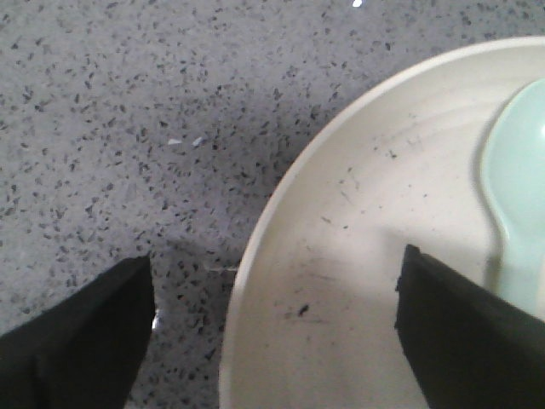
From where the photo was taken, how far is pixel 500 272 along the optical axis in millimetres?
144

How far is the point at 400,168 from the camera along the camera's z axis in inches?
5.71

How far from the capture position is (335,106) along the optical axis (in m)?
0.154

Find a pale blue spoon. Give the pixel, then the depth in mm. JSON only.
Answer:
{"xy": [515, 196], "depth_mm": 139}

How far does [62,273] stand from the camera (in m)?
0.142

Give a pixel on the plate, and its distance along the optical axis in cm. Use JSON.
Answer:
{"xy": [358, 256], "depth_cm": 14.4}

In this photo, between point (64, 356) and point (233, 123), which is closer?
point (64, 356)

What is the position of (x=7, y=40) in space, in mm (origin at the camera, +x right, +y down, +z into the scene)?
(-100, -54, 158)

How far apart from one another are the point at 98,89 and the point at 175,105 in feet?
0.095

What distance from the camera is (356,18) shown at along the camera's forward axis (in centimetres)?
15.9

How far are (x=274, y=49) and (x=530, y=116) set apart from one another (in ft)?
0.299

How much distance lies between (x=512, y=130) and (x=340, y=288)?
0.079 metres

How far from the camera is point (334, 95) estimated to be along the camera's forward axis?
0.155 m

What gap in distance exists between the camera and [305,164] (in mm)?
128

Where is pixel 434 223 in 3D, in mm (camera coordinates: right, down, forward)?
(56, 13, 145)

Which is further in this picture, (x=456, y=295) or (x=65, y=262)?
(x=65, y=262)

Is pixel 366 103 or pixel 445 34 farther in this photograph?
pixel 445 34

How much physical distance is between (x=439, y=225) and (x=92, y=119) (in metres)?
0.129

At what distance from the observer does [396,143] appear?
14.4 centimetres
